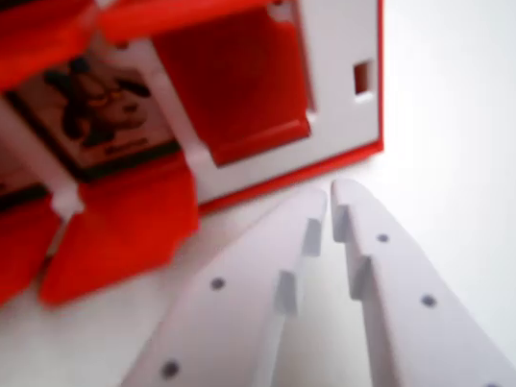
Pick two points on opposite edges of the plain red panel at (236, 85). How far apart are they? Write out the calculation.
Real span ≈ 2.8 cm
Edges: (182, 103), (301, 65)
Span in the image = sqrt((301 - 182)^2 + (103 - 65)^2) = 125 px
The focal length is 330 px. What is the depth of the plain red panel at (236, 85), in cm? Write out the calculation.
Depth = focal length * real span / span in the image = 330 * 2.8 / 125 = 7.4 cm
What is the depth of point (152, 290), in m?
0.10
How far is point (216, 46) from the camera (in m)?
0.07
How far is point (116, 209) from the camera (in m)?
0.07
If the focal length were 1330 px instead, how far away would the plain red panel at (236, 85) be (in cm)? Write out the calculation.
Depth = focal length * real span / span in the image = 1330 * 2.8 / 125 = 29.8 cm
